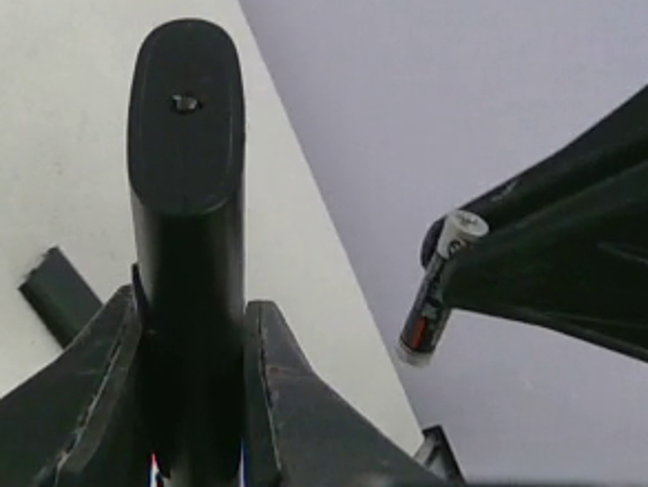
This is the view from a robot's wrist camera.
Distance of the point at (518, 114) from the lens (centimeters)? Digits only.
80.1

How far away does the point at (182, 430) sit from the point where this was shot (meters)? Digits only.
0.121

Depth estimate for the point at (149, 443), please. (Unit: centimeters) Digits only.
11.8

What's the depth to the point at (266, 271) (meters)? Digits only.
0.634

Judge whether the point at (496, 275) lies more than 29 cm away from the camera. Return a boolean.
false

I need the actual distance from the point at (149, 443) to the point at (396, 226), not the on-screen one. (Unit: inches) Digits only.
28.6

